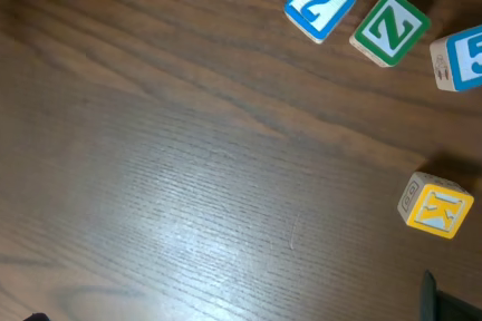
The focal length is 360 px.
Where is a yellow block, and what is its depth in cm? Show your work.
Pixel: (443, 205)
Edges: (416, 202), (463, 218)
Apparent size = √((463 − 416)² + (218 − 202)²) = 50 px
Real size ≈ 3.0 cm
Distance = focal length × real size / apparent size = 360 × 3.0 / 50 = 21.6 cm
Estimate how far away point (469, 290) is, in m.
0.268
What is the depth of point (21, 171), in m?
0.324
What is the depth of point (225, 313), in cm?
32.4
